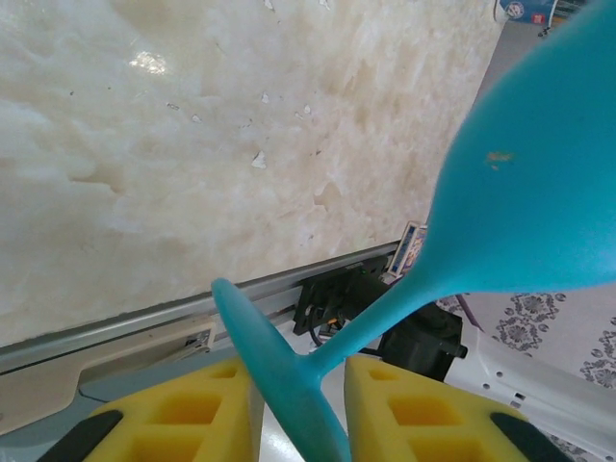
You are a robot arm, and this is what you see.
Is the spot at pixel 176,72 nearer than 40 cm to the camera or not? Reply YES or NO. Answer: YES.
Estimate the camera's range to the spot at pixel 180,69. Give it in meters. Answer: 0.194
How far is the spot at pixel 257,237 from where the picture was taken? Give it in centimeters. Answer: 30.3
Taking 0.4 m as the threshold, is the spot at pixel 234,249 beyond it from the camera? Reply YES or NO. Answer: NO.
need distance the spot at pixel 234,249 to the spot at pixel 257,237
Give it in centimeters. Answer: 2.5
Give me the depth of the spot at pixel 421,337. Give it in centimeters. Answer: 37.8
